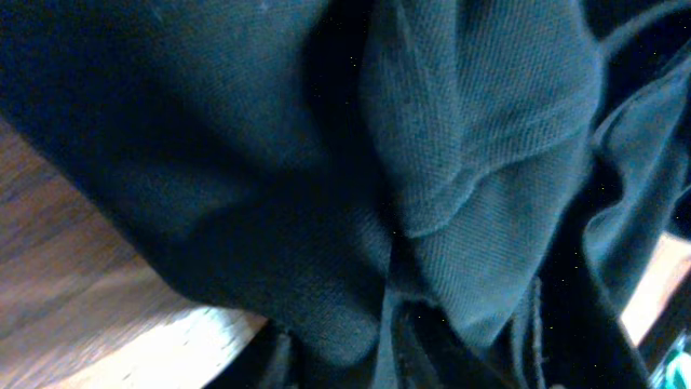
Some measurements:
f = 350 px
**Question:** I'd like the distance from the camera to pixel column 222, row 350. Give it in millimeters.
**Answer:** The depth is 107 mm.

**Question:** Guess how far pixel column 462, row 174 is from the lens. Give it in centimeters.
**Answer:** Close to 7.1 cm.

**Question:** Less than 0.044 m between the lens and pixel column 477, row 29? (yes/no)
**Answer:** No

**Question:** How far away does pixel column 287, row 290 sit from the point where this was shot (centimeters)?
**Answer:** 7.5 cm or so.

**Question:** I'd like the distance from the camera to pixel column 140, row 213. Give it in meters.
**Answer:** It's roughly 0.075 m from the lens.

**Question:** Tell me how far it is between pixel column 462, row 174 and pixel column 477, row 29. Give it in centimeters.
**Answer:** roughly 2.7 cm

